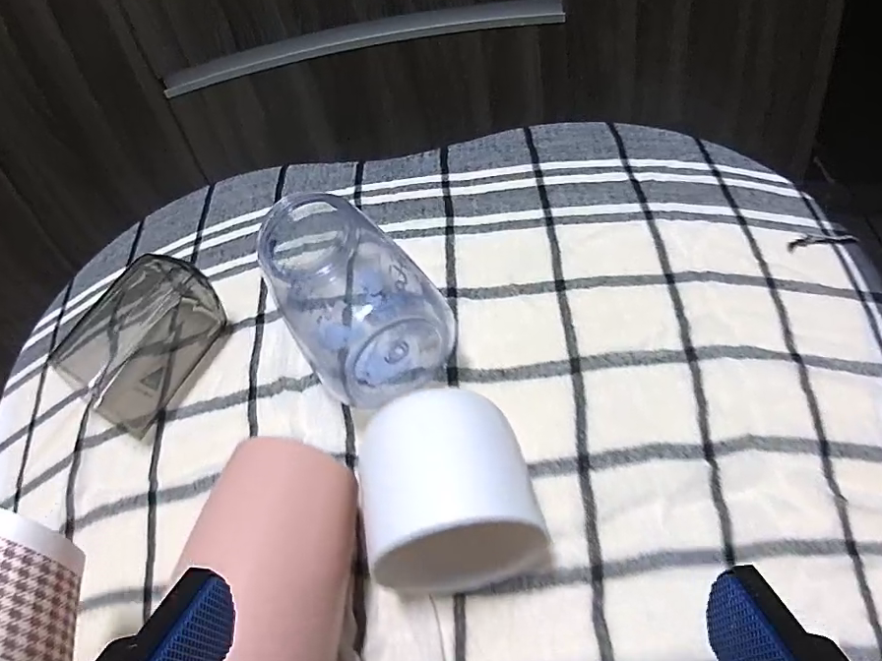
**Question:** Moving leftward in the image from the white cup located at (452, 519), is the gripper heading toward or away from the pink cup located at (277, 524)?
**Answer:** Toward

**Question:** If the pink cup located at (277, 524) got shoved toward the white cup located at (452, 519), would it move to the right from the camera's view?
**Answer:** Yes

